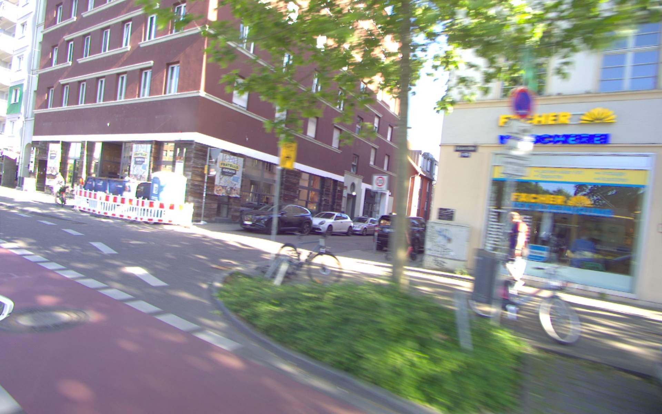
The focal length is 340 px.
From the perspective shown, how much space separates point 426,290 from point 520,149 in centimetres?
379

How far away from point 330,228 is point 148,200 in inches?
391

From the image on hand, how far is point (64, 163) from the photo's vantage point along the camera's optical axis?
25.1m

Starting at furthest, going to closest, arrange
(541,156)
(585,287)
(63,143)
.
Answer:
(63,143) → (541,156) → (585,287)

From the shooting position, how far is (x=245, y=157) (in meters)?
19.7

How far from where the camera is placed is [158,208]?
15124 mm

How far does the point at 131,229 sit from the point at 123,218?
1.74m

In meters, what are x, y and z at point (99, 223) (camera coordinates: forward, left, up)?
(14.22, 9.76, -0.28)

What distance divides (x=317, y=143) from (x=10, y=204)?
17802 millimetres

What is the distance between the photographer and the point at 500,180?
9730 millimetres

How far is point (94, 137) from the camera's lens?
72.9ft

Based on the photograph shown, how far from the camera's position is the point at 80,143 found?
23.4 m

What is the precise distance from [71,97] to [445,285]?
94.5ft

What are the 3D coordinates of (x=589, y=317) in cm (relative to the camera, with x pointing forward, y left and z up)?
(656, -495, -187)

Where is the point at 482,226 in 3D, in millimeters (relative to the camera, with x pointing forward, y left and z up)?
(9986, -4398, -274)

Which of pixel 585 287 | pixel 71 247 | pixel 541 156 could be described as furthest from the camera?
pixel 541 156

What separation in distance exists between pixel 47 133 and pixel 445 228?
3071 cm

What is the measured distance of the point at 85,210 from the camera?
15.9m

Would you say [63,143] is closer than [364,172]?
Yes

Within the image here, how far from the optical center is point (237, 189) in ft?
63.5

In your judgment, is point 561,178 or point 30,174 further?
point 30,174

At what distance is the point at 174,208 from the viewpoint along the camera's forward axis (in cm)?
1537

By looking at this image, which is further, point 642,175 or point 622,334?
point 642,175
